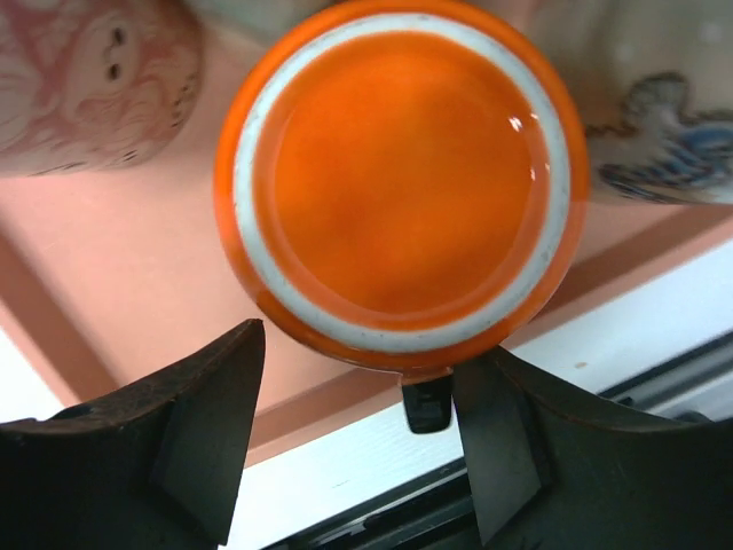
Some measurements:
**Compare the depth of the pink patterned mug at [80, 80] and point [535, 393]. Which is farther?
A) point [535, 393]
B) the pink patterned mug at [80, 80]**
B)

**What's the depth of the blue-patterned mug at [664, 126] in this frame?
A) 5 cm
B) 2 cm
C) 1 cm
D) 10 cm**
D)

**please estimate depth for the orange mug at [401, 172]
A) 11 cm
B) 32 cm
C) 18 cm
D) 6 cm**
A)

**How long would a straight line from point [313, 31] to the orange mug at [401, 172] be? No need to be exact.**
4 cm.

